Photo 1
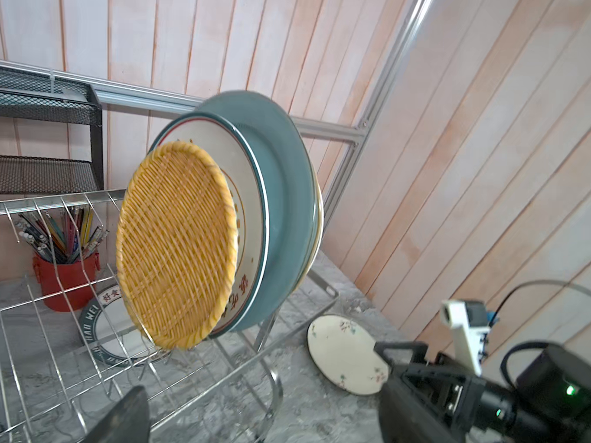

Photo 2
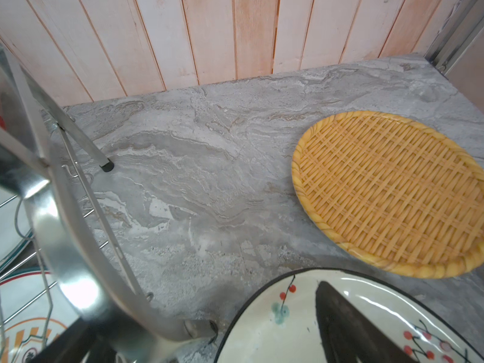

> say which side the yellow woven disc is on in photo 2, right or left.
right
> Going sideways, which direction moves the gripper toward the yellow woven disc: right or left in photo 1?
left
